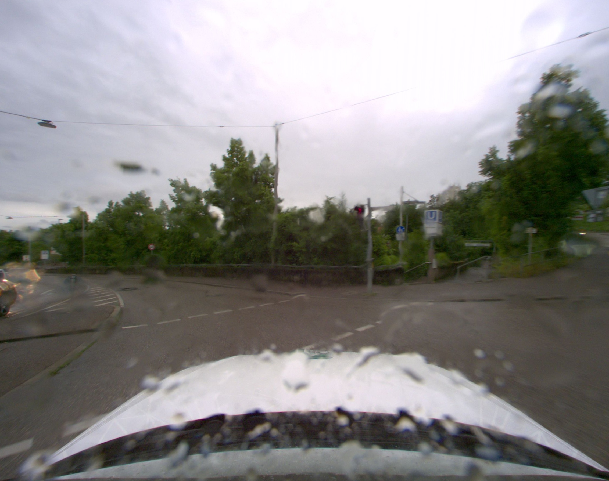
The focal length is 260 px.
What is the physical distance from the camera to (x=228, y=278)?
719 inches

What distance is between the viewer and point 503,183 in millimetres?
14543

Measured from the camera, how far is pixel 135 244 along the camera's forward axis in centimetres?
3280

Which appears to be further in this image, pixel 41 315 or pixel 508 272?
pixel 508 272

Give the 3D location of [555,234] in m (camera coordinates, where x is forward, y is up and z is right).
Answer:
(15.07, 0.31, 14.57)

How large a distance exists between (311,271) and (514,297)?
8.05m

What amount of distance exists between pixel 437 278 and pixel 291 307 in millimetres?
11166

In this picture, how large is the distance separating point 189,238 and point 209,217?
2772 millimetres

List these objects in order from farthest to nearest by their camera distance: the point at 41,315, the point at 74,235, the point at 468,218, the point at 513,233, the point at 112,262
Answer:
the point at 468,218 > the point at 74,235 > the point at 112,262 > the point at 513,233 > the point at 41,315

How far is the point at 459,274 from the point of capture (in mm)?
19495

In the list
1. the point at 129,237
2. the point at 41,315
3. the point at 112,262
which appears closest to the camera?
the point at 41,315

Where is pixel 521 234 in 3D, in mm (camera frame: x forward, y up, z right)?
(13447, 290, 11243)

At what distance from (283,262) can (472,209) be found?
55.6 meters

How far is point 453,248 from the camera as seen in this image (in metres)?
41.6

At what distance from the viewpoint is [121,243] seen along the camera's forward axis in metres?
30.1

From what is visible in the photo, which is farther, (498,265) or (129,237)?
(129,237)

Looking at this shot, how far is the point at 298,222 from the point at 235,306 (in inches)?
311

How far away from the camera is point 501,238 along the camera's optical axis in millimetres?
13152

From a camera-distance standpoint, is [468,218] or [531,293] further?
[468,218]

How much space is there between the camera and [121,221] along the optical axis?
3123cm

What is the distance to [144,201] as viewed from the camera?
105 ft

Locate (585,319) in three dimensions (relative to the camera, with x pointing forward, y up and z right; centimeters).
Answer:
(507, -157, 558)

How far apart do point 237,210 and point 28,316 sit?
1105cm
